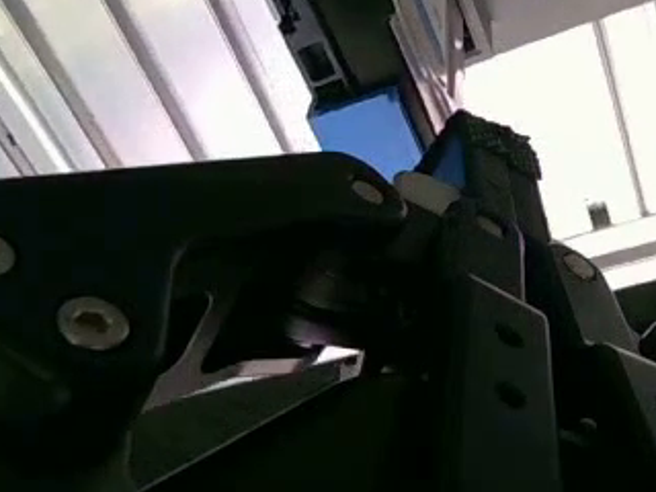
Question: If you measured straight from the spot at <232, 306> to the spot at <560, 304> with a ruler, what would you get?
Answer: Close to 1.8 inches.

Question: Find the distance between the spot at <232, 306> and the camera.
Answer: It's about 4.1 inches away.

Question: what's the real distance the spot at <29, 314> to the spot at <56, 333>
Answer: 0.1 inches

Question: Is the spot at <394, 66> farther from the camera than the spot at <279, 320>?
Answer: yes

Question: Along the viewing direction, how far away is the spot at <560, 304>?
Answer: The depth is 4.5 inches.

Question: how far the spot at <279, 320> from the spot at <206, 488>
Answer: I get 1.6 inches.

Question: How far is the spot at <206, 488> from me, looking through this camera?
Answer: 2.8 inches or so.

